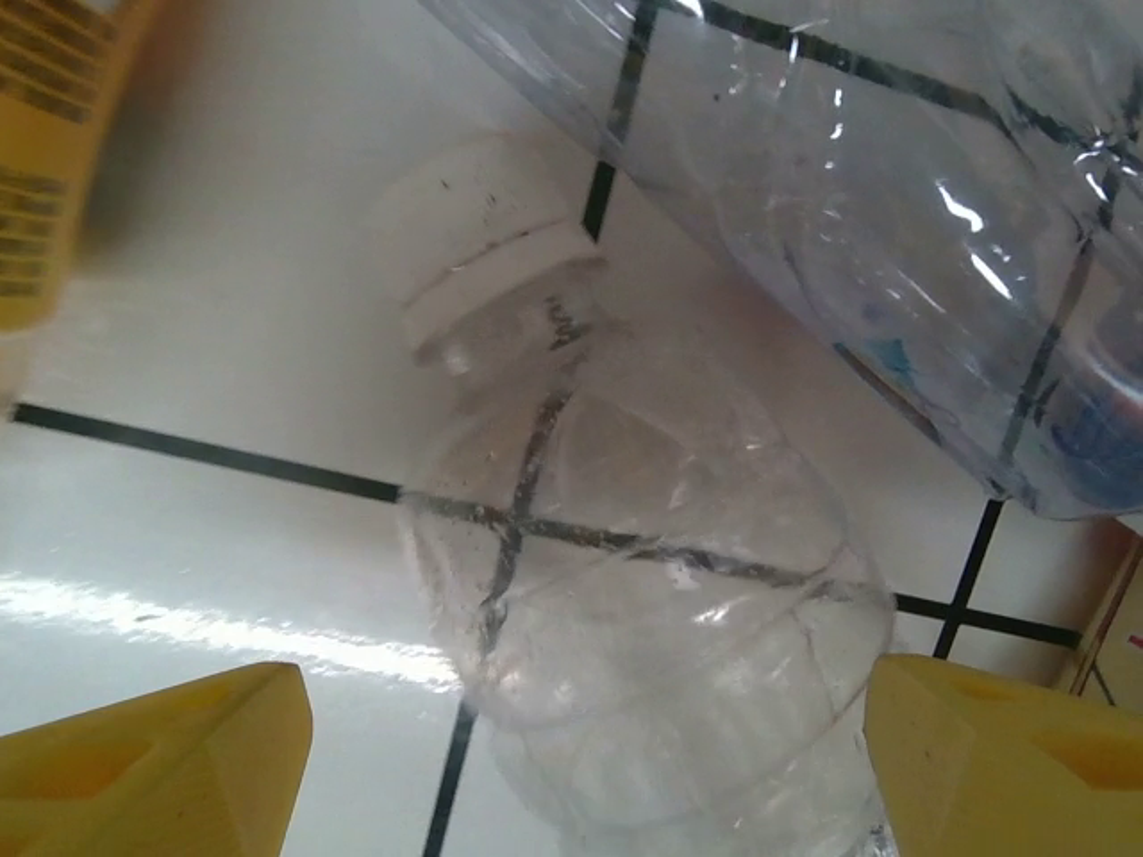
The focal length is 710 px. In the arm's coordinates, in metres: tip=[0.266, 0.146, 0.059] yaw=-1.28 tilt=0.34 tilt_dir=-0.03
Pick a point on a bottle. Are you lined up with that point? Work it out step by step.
Bottle: at (665, 616)
Going straight down, the gripper lands at: (557, 575)
Offset right in the image ≈ 0.022 m
Offset up in the image ≈ -0.011 m
Image right, in the arm's axes = (cos(yaw), sin(yaw)) = (cos(-1.28), sin(-1.28)) = (0.287, -0.958)
Image up, in the arm's axes = (-sin(yaw), cos(yaw)) = (0.958, 0.287)
Move = offset right · image right + offset up · image up = 0.022 · (0.287, -0.958) + (-0.011) · (0.958, 0.287) = (-0.004, -0.024) m
Goal = tip + move = (0.266, 0.146) + (-0.004, -0.024) = (0.262, 0.122) m
Distance to move = √((-0.004)² + (-0.024)²) = 0.024 m
Lined up (within 0.02 m)? 0.024 ≥ 0.02, so no
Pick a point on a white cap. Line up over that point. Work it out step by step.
White cap: at (483, 222)
Going straight down, the gripper lands at: (557, 575)
Offset right in the image ≈ -0.012 m
Offset up in the image ≈ 0.067 m
Image right, in the arm's axes = (cos(yaw), sin(yaw)) = (cos(-1.28), sin(-1.28)) = (0.287, -0.958)
Image up, in the arm's axes = (-sin(yaw), cos(yaw)) = (0.958, 0.287)
Move = offset right · image right + offset up · image up = -0.012 · (0.287, -0.958) + 0.067 · (0.958, 0.287) = (0.061, 0.031) m
Goal = tip + move = (0.266, 0.146) + (0.061, 0.031) = (0.327, 0.177) m
Distance to move = √(0.061² + 0.031²) = 0.068 m
Lined up before moving (within 0.02 m)? 0.068 ≥ 0.02, so no
